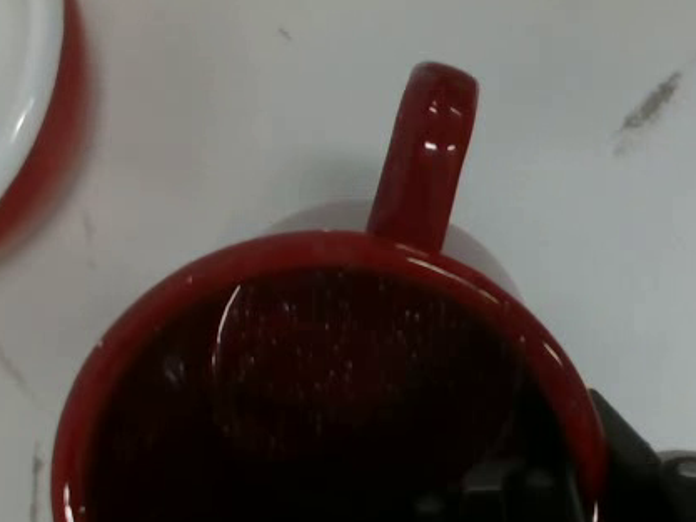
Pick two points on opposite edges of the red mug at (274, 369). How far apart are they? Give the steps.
Physical span ~ 7.8 cm
Edges: (53, 451), (500, 287)
Span in the image = sqrt((500 - 53)**2 + (451 - 287)**2) = 476 px
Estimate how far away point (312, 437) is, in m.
0.230
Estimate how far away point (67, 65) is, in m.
0.315
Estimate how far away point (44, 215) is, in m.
0.312
